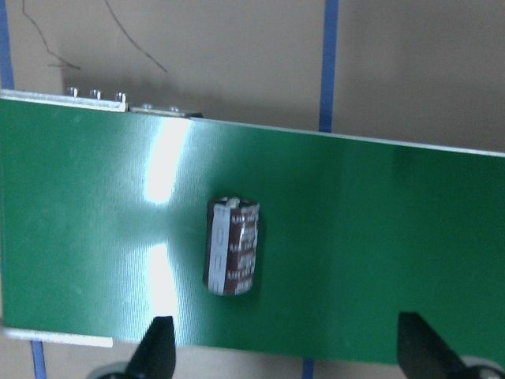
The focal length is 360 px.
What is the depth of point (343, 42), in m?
0.28
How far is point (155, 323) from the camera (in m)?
0.14
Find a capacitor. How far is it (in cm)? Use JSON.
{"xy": [232, 216], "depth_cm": 21.1}
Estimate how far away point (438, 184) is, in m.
0.23
